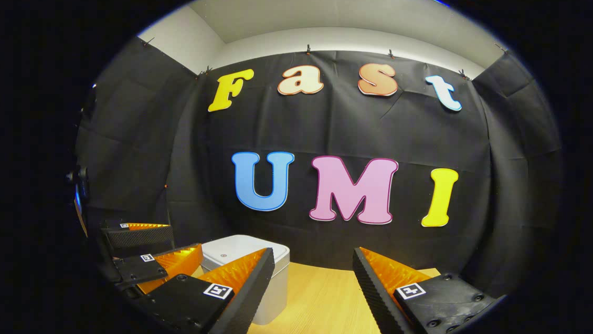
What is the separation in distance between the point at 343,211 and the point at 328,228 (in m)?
0.116

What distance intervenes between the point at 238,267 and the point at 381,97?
2.802 ft

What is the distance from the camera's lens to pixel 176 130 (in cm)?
82.1

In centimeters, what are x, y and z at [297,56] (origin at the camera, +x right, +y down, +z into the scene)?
(-1.1, -77.6, 82.9)

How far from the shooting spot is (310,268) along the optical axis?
708 millimetres

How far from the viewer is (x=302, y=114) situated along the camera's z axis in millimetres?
765

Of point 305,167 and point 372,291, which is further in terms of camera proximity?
point 305,167

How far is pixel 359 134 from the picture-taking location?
2.219 ft

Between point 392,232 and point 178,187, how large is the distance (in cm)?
114.4

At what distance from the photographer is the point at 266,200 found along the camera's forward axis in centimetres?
77.7

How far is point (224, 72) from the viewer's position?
93.8cm

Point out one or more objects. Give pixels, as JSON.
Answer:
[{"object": "table", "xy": [328, 310]}, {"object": "bin", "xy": [273, 290]}]

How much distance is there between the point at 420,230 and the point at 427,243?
0.104 m

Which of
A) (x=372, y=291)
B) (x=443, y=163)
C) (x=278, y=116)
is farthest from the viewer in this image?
(x=278, y=116)

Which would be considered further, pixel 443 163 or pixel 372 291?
pixel 443 163

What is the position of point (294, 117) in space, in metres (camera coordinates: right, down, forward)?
(-0.011, -0.269, 0.773)

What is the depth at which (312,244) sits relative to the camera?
71.6cm

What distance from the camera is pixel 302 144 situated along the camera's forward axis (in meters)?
0.747
